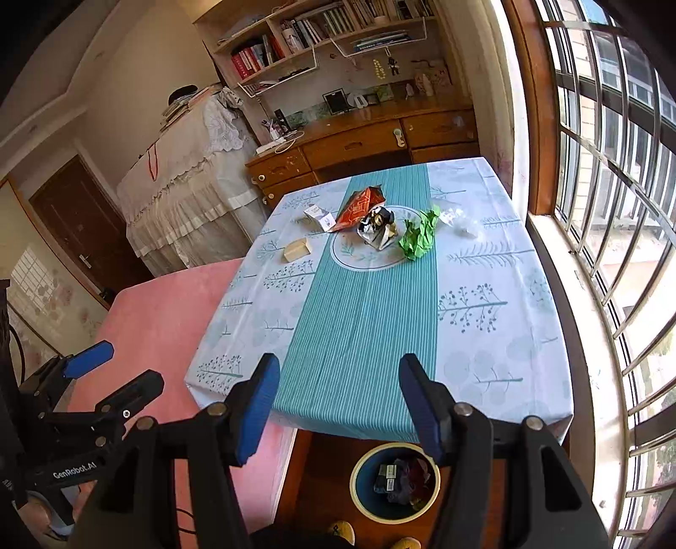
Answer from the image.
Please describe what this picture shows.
The picture shows a room in which dark robotic arms face a cloth-covered table holding crumpled wrappers and other small items, with a bin below, a wooden desk behind and a barred window to the right.
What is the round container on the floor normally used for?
Holding rubbish.
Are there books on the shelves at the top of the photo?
Yes, there are books on the shelves.
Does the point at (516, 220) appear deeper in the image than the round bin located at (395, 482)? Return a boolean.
false
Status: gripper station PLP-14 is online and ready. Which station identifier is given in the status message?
PLP-14.
